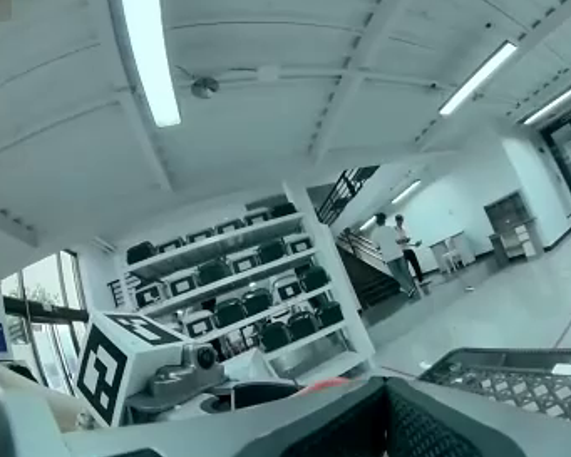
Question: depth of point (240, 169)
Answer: about 360.4cm

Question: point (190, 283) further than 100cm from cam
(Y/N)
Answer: Y

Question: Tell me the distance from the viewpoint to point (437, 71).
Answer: about 252.9cm

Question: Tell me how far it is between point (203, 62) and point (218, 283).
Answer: about 198.9cm

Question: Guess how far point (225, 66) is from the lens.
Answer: about 216.3cm

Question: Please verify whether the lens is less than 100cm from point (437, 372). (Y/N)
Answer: Y

